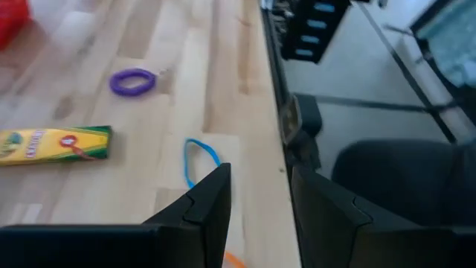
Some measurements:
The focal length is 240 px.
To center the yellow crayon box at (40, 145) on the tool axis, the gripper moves 19.9 cm to the left and 3.0 cm down.
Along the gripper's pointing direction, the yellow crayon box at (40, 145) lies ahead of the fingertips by 11.2 cm.
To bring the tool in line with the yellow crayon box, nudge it left.
